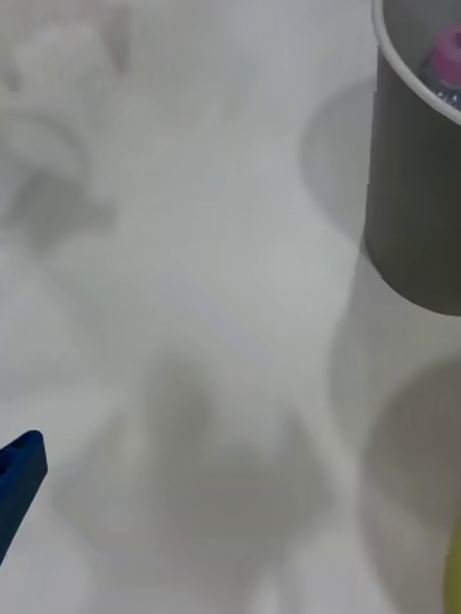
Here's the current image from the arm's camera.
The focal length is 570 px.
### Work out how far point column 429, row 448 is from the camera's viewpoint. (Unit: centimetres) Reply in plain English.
The distance from the camera to point column 429, row 448 is 42.1 centimetres.

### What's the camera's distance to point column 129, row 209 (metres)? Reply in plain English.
The estimated depth of point column 129, row 209 from the camera is 0.530 metres.

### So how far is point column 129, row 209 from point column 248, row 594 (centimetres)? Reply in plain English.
The straight-line distance between point column 129, row 209 and point column 248, row 594 is 33.4 centimetres.

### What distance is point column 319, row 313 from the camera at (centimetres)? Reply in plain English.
The range from the camera to point column 319, row 313 is 47.1 centimetres.

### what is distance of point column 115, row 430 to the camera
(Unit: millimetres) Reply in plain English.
Point column 115, row 430 appears at a camera distance of 442 millimetres.

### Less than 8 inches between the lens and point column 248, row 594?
no

